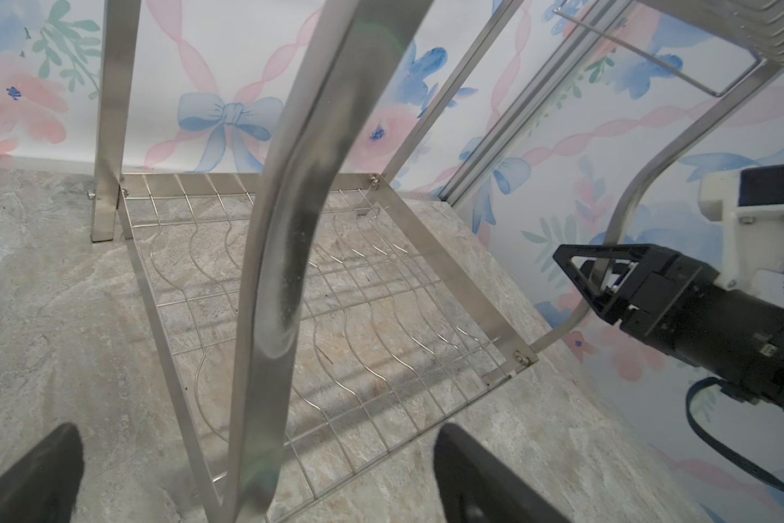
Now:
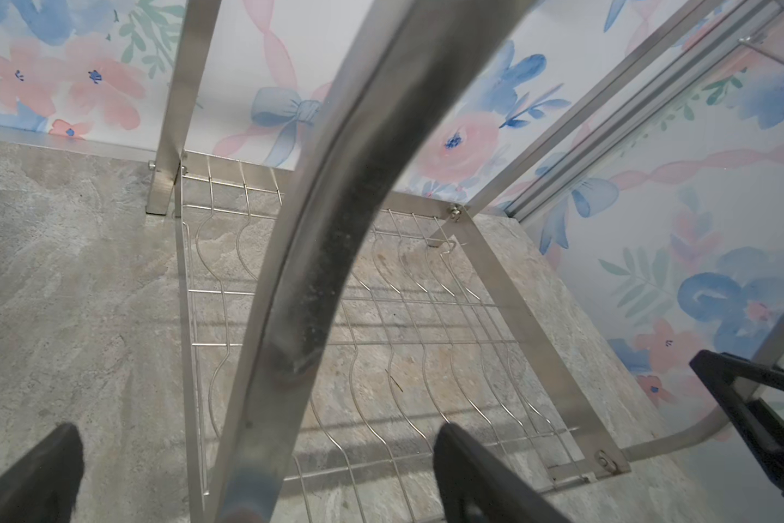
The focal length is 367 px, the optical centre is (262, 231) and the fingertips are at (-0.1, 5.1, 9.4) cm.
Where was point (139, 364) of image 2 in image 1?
[62, 360]
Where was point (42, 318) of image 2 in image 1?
out of view
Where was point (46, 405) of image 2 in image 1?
out of view
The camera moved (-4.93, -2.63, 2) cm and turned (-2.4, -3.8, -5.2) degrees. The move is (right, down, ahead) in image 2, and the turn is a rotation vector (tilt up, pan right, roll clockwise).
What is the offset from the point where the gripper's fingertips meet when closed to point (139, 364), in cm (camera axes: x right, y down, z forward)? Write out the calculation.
Same point in image 1: (62, 360)
Lens distortion: small
Corrected for the turn = (62, 360) rotated by (2.4, 3.8, 5.2) degrees = (85, 322)
Shift in x = 85 - 139 = -54 px
Pixels from centre = 85 - 262 = -177 px
Depth = (focal length * move right - pixels from centre * move ahead) / shift = (367 * (-4.93) - (-177) * 2) / (-54) = (-1809.31 - (-354)) / (-54) = -1455.31 / (-54) = 27.0 cm
Right of the camera: about -9.1 cm
Down from the camera: about 9.2 cm
Offset = (right, down, depth) - fingertips = (-9.1, 9.2, 27.0) - (-0.1, 5.1, 9.4) = (-9.0, 4.1, 17.6) cm
Between the fingers? no
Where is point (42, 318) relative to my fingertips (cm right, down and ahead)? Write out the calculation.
Same point in image 1: out of view, so can't triangulate
Depth: about 27.1 cm
Right of the camera: about -16.3 cm
Down from the camera: about 6.0 cm
Offset = (right, down, depth) - fingertips = (-16.3, 6.0, 27.1) - (-0.1, 5.1, 9.4) = (-16.2, 0.9, 17.7) cm
Between the fingers? no
